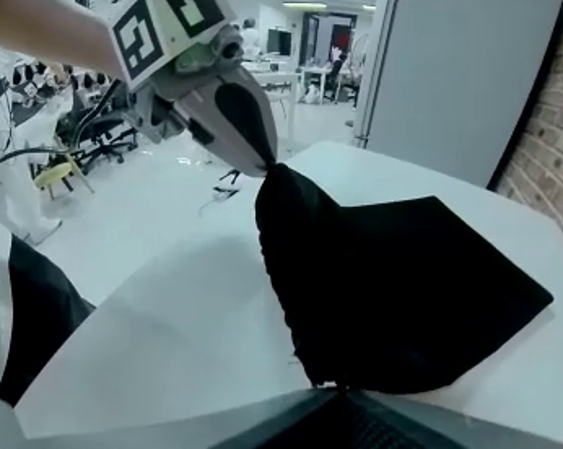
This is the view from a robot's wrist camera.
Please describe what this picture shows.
A gripper marked with black-and-white square patterns holds a piece of black fabric over a white table, with a cluttered indoor workspace in the background.

From where this photo was taken, how far away is the spot at [269, 295], in cm?
21.5 centimeters

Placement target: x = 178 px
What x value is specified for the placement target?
The specified x value for the placement target is 178 px.

How far is the spot at [532, 331] away from the point at pixel [397, 287], in cm?
16.7 centimeters

Estimate depth: the point at pixel [397, 287]. Use cm.
20.7 centimeters

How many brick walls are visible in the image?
One brick wall.

Depth-wise, which is further back, the spot at [376, 119] or the spot at [166, 124]?
the spot at [376, 119]

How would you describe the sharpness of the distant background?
Somewhat blurry.

